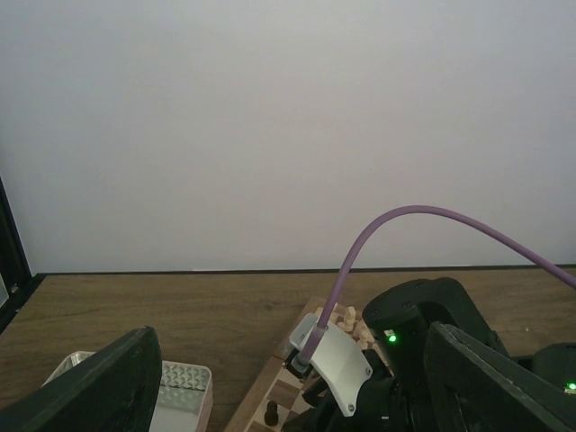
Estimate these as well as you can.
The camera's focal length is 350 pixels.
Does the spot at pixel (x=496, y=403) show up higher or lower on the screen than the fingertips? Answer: Lower
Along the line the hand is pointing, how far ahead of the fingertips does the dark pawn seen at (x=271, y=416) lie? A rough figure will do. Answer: About 179 mm
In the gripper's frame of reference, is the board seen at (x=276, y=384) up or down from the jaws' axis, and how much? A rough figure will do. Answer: 288 mm down
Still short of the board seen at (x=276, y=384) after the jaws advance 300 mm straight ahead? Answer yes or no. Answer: No
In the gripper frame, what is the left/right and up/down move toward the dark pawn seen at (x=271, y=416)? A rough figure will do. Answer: 22 mm left, then 276 mm down
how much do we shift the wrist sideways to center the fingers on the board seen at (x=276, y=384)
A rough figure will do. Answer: 19 mm left
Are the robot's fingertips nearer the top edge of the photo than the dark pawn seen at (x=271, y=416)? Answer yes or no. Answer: Yes
